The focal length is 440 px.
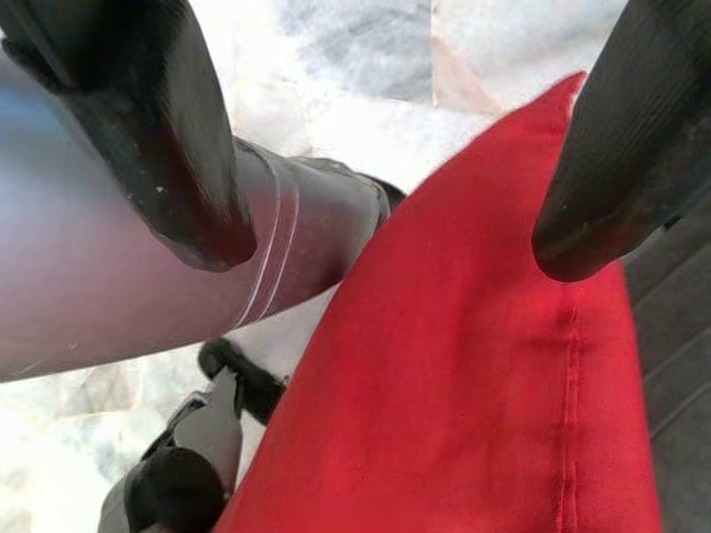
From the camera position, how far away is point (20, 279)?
0.102m

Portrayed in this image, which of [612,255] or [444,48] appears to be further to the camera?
[444,48]

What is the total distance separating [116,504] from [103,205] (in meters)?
0.351

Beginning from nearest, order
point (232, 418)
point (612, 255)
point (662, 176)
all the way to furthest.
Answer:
point (662, 176) → point (612, 255) → point (232, 418)

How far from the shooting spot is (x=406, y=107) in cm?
64.5

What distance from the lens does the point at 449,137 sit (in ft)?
2.126

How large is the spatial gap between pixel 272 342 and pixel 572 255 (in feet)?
2.043

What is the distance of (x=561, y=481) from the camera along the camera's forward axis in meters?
0.087

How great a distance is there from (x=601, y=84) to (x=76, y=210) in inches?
4.55

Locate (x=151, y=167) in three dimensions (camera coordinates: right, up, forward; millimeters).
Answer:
(-28, 14, 58)

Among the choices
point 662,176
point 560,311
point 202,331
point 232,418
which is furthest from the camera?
point 232,418

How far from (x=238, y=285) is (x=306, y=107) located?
54.4 cm

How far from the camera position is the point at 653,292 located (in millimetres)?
463

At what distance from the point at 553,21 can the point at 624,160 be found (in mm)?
708

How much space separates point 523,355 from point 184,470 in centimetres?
38.3

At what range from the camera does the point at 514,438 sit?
9.7 cm

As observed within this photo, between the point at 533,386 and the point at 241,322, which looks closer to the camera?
the point at 533,386

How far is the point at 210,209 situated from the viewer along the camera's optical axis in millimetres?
73

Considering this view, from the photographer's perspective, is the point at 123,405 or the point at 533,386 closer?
the point at 533,386

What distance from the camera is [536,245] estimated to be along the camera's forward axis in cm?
9.9

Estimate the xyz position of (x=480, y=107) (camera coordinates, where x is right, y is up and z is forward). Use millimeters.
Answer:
(180, 243, 643)

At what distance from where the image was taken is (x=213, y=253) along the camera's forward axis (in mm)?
86

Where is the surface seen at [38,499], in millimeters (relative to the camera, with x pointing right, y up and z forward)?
(-527, -375, 713)
